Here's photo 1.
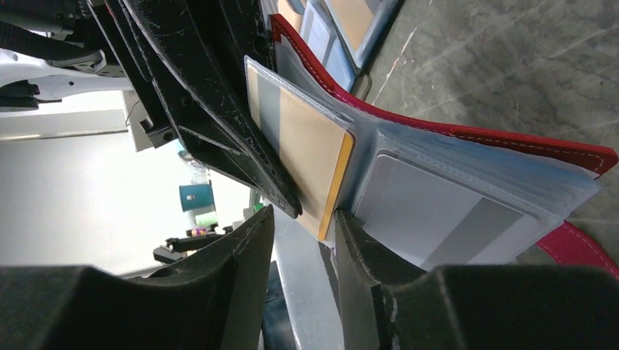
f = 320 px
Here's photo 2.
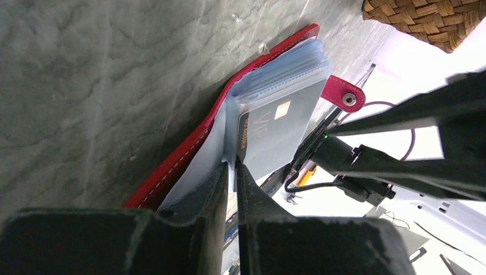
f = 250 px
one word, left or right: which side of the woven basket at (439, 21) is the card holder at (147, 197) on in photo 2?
left
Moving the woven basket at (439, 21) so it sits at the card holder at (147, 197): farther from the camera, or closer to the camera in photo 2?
closer
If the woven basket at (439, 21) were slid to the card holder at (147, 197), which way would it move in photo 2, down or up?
down
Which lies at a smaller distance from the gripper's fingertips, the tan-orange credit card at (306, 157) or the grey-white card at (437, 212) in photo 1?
the tan-orange credit card
